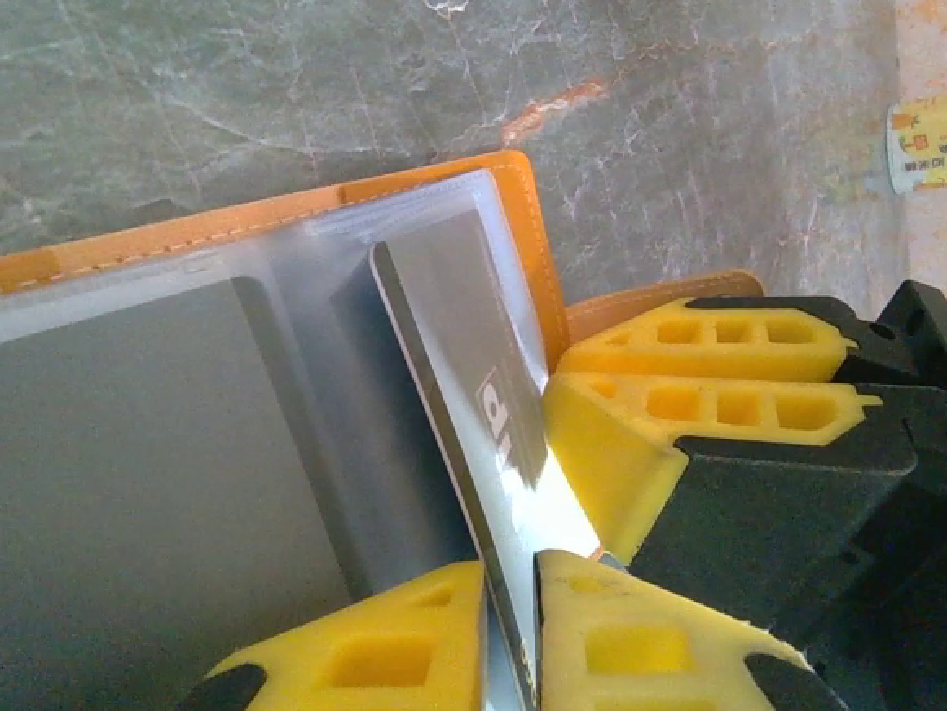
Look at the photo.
Looking at this photo, what's the depth of the grey VIP card at [462, 364]? [cm] A rough figure will do. Tell me briefly. 10 cm, roughly.
Work out how far left or right the grey VIP card at [462, 364] is from the claw. [cm] A rough figure will do. Tell me briefly. Should be 1 cm left.
